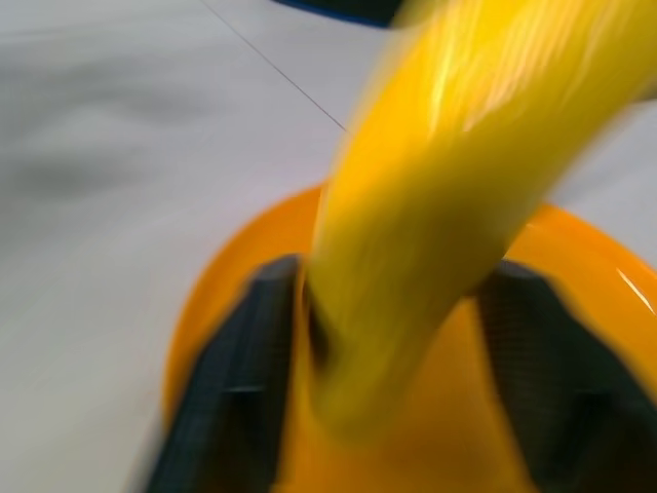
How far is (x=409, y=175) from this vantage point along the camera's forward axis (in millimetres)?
60

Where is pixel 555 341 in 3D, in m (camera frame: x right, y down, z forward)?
(0.038, 0.016, 0.066)

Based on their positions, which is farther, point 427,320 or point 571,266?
point 571,266

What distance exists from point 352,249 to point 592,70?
45 mm

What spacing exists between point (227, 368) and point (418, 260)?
0.035 meters

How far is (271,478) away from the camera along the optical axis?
0.228ft

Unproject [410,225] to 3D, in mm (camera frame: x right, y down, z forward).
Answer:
(13, -3, 63)

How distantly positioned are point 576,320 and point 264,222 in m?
0.138

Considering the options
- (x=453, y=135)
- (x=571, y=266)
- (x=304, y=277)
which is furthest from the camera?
(x=571, y=266)

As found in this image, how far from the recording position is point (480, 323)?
85 millimetres

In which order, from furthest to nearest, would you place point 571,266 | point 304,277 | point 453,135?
1. point 571,266
2. point 304,277
3. point 453,135

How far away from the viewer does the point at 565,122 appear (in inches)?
2.41

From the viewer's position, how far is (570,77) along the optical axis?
59mm

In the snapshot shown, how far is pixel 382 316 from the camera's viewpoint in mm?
73

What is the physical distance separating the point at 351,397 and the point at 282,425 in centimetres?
2.3

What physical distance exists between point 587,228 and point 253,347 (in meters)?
0.198

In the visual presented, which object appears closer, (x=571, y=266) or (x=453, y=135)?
(x=453, y=135)

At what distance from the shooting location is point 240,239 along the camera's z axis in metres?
0.178

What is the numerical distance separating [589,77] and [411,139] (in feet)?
0.093

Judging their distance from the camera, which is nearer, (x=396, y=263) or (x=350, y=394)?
(x=396, y=263)

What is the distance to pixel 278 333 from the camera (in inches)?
2.73

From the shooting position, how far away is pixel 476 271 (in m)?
0.073

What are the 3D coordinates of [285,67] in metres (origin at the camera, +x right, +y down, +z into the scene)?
(-0.034, -0.161, 0.364)
